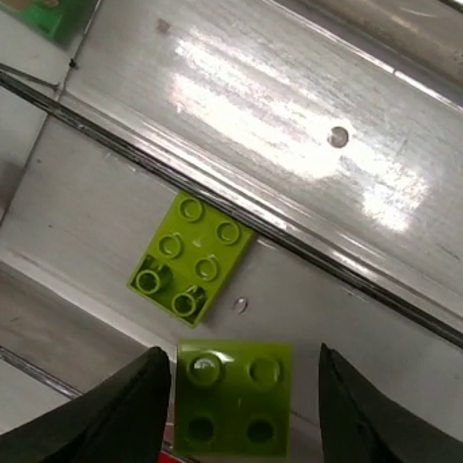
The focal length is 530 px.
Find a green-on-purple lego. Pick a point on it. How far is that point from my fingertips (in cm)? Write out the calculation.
Where the fingertips would meet: pixel (242, 359), depth: about 14.9 cm
Green-on-purple lego: pixel (232, 384), depth: about 14.8 cm
Ahead = object depth - fingertip depth = 14.8 - 14.9 = -0.1 cm
Right of the fingertips: about -0.3 cm
Down from the fingertips: about 0.7 cm
Straight-line distance = sqrt(ahead^2 + right^2 + down^2) = sqrt((-0.1)^2 + (-0.3)^2 + 0.7^2) = 0.8 cm
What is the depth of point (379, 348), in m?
0.220
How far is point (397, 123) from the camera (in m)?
0.204
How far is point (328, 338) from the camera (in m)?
0.222
